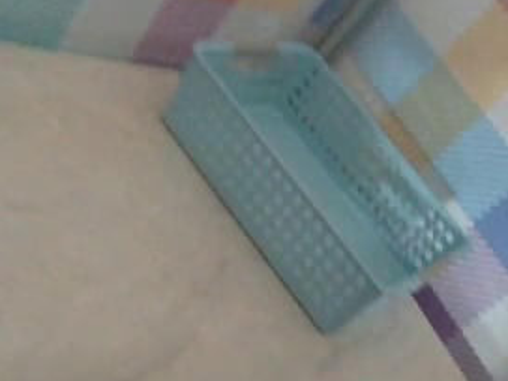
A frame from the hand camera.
> what length is the light blue perforated basket at pixel (381, 233)
Measure in inches.
12.6
